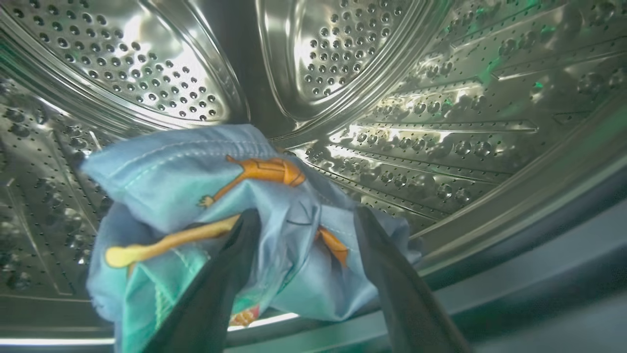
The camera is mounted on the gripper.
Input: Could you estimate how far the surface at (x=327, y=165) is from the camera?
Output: 32.4 centimeters
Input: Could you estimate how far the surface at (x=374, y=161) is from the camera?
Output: 28.7 centimeters
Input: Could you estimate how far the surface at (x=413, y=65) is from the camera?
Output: 29.9 centimeters
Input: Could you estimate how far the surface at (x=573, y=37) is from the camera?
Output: 16.3 centimeters
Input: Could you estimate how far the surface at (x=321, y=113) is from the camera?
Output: 36.0 centimeters
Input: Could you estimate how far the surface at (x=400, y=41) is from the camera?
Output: 30.4 centimeters
